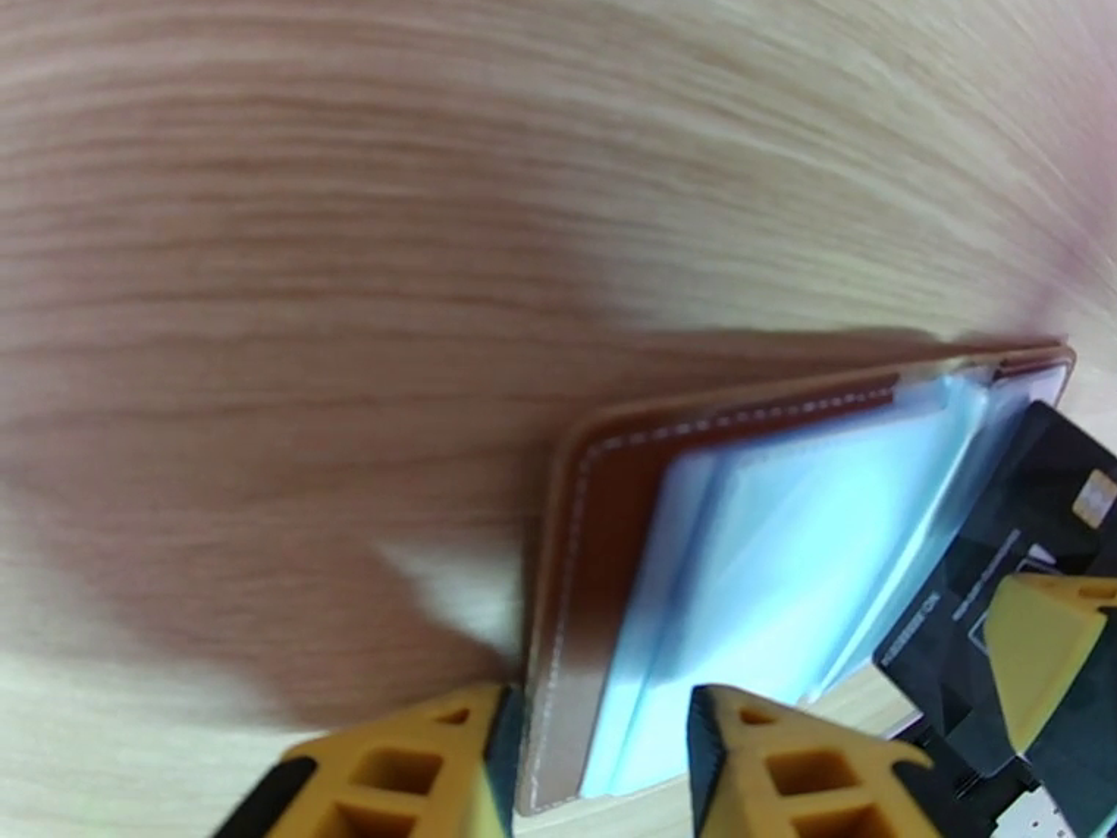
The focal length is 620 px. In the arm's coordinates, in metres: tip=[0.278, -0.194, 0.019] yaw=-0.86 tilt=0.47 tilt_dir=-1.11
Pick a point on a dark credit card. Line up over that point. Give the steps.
Dark credit card: pixel (998, 533)
Where the gripper would land: (598, 691)
Gap right in the image: about 0.104 m
Gap up in the image: about -0.005 m (as if seen from straight overhead; perspective puts the point's pixel above the landing spot)
Image right, in the arm's axes = (cos(yaw), sin(yaw)) = (cos(-0.86), sin(-0.86)) = (0.652, -0.758)
Image up, in the arm's axes = (-sin(yaw), cos(yaw)) = (0.758, 0.652)
Move = gap right * image right + gap up * image up = 0.104 * (0.652, -0.758) + (-0.005) * (0.758, 0.652) = (0.064, -0.082) m
New position = tip + move = (0.278, -0.194) + (0.064, -0.082) = (0.342, -0.276) m
Distance to move = sqrt(0.064^2 + (-0.082)^2) = 0.104 m
Lined up already (within 0.02 m)? 0.104 >= 0.02, so no
